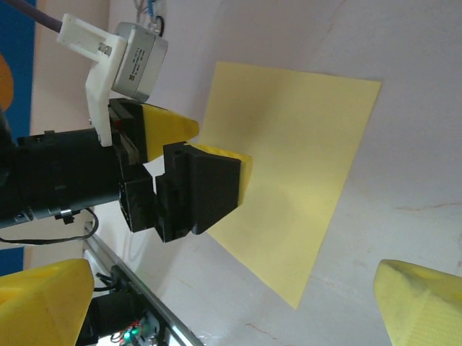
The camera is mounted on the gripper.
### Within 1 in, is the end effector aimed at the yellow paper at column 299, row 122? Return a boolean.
False

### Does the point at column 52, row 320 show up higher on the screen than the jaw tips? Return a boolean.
False

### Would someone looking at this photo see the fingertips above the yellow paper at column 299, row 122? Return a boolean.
False

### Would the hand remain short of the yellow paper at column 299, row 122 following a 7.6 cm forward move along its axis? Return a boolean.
True

